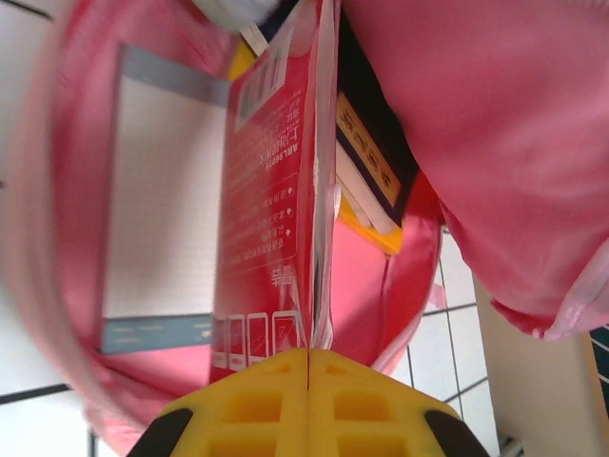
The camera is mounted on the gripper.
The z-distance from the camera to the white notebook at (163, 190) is 20.6 cm.
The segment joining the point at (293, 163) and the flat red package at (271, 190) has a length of 1.4 cm.
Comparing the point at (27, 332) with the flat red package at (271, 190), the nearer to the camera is the flat red package at (271, 190).
